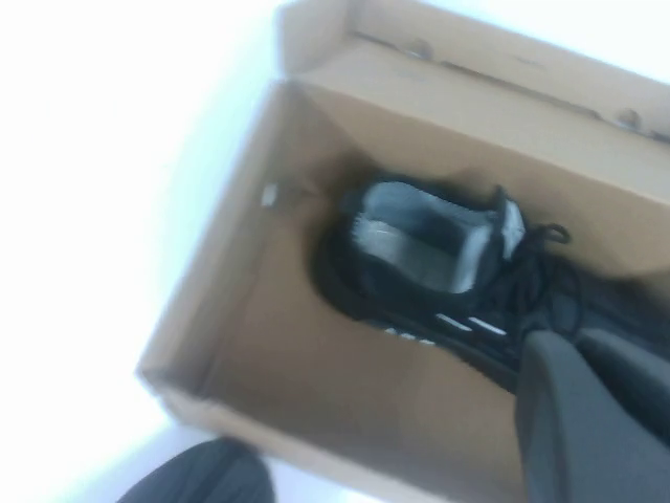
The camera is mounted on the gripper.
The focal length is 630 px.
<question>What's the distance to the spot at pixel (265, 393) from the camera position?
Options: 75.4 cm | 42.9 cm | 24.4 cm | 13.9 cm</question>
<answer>42.9 cm</answer>
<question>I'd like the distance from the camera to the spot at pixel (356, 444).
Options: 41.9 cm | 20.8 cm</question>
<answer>41.9 cm</answer>
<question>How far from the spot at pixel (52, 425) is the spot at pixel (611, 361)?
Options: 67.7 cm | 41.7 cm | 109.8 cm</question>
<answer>41.7 cm</answer>
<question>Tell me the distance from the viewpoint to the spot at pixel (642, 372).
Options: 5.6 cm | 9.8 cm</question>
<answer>9.8 cm</answer>
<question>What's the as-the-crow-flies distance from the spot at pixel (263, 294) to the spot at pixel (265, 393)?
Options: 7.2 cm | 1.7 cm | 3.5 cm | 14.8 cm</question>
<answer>7.2 cm</answer>
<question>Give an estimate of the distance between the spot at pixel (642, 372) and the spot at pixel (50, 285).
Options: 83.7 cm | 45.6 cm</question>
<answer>45.6 cm</answer>
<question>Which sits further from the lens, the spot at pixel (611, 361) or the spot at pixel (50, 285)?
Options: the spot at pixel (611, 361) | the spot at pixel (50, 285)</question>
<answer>the spot at pixel (50, 285)</answer>
